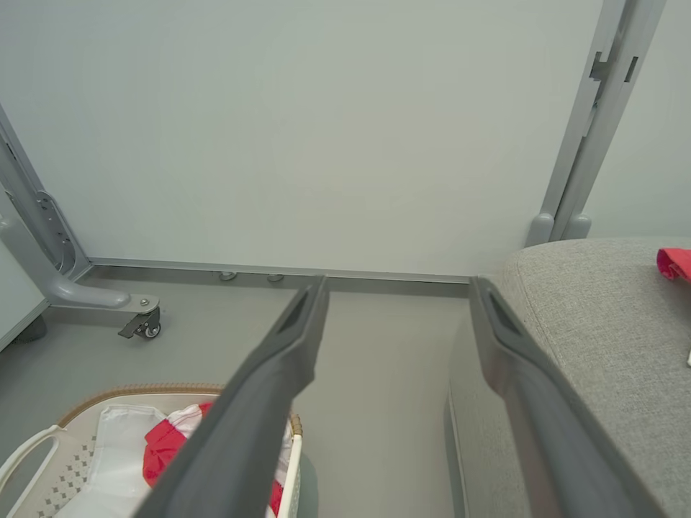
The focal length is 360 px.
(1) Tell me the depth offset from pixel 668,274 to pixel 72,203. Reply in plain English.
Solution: The distance from the camera to pixel 72,203 exceeds that to pixel 668,274 by 464 mm.
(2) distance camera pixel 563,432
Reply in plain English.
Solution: The estimated depth of pixel 563,432 from the camera is 58 mm.
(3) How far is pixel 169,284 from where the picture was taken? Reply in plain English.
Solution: Relative to the camera, pixel 169,284 sits at a depth of 860 mm.
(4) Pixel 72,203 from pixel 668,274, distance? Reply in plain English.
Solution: The vector from pixel 72,203 to pixel 668,274 has a length of 947 mm.
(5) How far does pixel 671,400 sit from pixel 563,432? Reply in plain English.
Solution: The distance separating pixel 563,432 and pixel 671,400 is roughly 227 mm.
